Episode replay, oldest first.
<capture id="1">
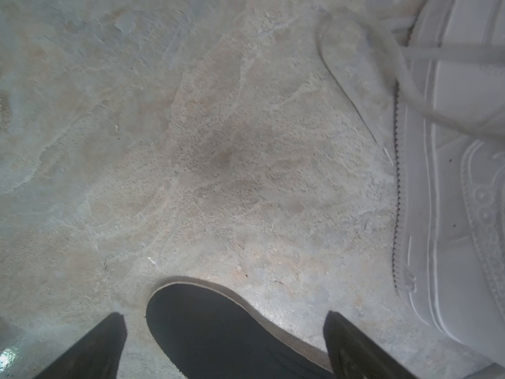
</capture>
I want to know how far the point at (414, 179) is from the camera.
Approx. 19.2 centimeters.

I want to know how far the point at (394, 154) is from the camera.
Approx. 20.5 centimeters.

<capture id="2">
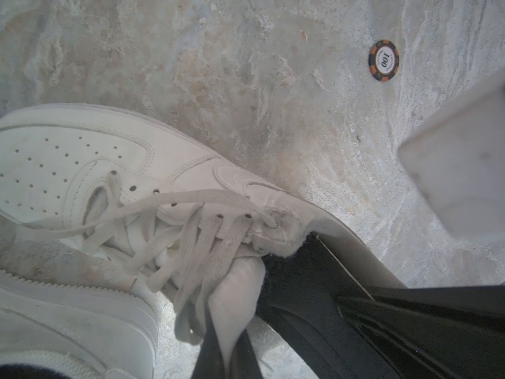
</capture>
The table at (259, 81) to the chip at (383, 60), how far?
Approx. 15.4 centimeters.

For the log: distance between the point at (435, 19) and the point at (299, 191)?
Approx. 25.8 centimeters.

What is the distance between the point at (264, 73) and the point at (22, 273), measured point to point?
Approx. 26.6 centimeters.

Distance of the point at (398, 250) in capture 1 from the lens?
Approx. 20.4 centimeters.

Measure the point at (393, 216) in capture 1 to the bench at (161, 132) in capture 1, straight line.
Approx. 21.7 centimeters.

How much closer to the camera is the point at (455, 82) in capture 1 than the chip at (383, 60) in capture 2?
9.4 centimeters.

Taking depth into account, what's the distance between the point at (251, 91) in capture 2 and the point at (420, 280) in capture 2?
Approx. 33.1 centimeters.

